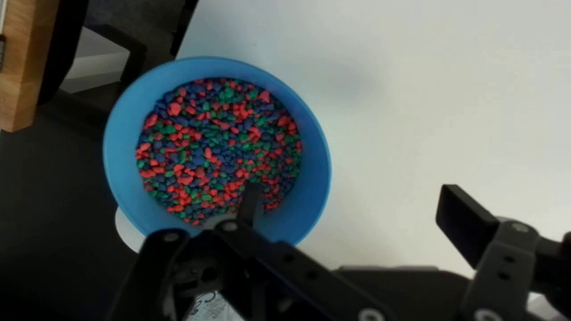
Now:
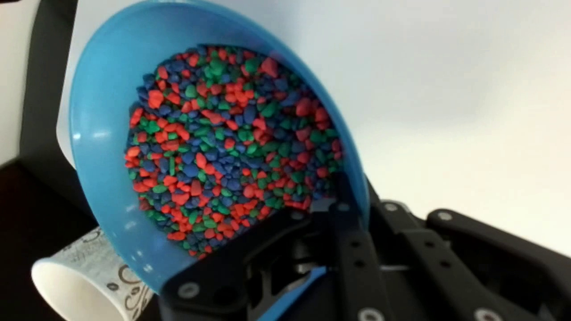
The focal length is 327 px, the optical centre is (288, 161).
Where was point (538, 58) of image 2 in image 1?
[527, 90]
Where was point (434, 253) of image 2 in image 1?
on the gripper
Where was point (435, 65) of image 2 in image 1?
[466, 104]
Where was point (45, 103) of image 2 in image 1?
[22, 202]
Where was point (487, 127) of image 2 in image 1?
[503, 138]
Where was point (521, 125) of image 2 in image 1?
[524, 132]
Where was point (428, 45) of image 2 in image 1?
[460, 92]
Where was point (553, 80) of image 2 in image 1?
[537, 101]
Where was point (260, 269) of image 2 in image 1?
on the gripper
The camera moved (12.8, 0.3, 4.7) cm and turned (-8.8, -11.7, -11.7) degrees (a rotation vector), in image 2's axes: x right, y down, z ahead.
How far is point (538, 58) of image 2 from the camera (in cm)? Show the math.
Match in image 1: (527, 90)
Lens distortion: small
With the camera's turn undone = (527, 90) rotated by (8.8, 11.7, 11.7) degrees = (682, 86)
Shift in x = 682 − 538 = 144 px
Pixels from centre = 682 − 288 = 394 px
Depth = (focal length × move right − pixels from centre × move ahead) ÷ shift = (327 × 12.8 − 394 × 4.7) ÷ 144 = (4185.6 − 1851.8) ÷ 144 = 2333.8 ÷ 144 = 16.2 cm
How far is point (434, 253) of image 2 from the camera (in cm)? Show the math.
Match in image 1: it moves with the camera, so can't triangulate
Estimated depth ≈ 9.3 cm
